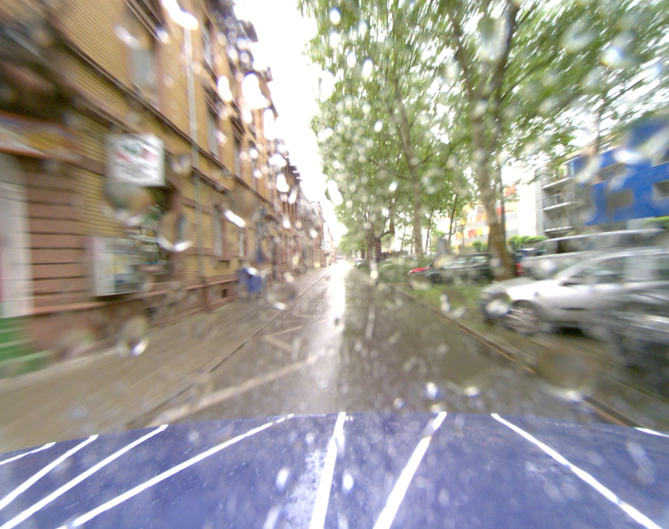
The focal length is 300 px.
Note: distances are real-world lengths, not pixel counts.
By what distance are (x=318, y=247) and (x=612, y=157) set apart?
3950 centimetres

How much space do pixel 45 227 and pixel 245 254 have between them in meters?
9.14

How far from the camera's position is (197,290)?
8.69 m

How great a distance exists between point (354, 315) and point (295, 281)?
13.6 m

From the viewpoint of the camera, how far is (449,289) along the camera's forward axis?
7.80 m

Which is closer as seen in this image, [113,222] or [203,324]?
[113,222]

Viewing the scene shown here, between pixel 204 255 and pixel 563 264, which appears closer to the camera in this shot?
pixel 563 264

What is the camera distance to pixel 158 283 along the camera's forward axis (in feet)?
24.3

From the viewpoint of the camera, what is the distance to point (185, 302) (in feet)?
26.4

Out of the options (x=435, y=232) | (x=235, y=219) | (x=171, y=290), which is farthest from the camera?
(x=435, y=232)

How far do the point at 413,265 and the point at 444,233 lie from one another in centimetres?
7029

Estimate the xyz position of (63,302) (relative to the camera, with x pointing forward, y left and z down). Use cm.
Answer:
(478, 423, 59)

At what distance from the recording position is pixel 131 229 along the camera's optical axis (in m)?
6.65

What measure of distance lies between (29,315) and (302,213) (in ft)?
98.3

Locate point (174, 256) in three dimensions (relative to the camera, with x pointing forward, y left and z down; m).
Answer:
(7.94, 4.18, -0.20)

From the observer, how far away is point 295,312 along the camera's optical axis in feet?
31.8

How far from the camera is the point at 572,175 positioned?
34272 mm

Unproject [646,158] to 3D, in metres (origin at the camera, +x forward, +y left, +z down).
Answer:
(24.17, -26.25, -8.88)

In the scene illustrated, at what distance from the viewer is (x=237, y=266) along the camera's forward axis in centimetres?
1245

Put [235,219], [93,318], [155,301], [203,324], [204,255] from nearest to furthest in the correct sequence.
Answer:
[93,318] → [155,301] → [203,324] → [204,255] → [235,219]

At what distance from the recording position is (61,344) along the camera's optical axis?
474cm

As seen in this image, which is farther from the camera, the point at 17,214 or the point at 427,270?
the point at 427,270

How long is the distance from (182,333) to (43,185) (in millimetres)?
3748
